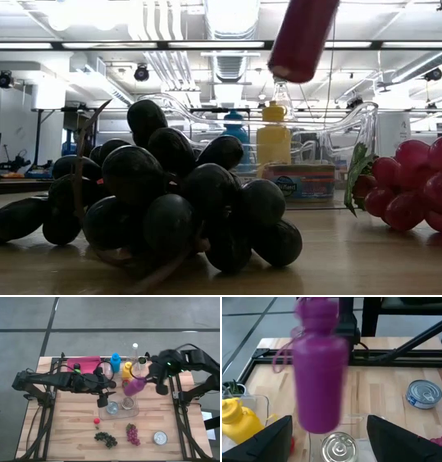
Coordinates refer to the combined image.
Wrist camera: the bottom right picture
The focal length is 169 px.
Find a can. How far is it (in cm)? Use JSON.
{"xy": [338, 450], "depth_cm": 38.3}
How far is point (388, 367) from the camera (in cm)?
59.3
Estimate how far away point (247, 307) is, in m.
3.322
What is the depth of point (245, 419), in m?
0.353
